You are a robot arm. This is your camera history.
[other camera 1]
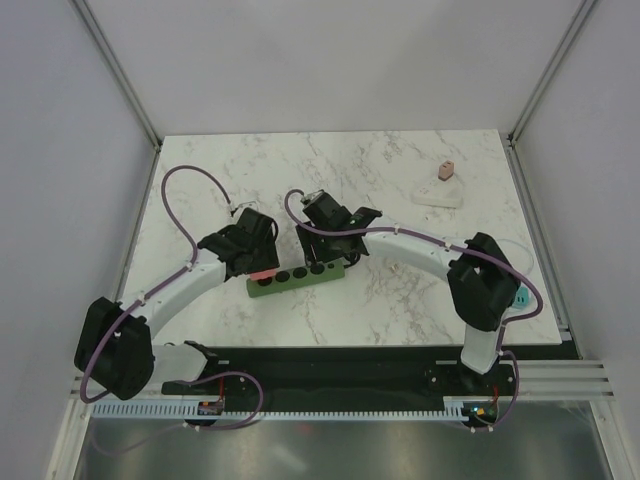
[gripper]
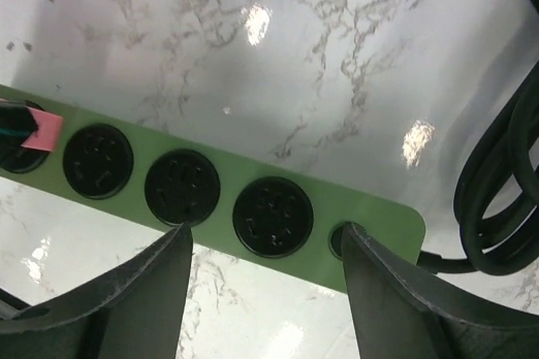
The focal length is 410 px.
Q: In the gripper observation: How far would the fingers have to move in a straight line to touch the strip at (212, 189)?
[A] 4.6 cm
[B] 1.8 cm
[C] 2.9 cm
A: A
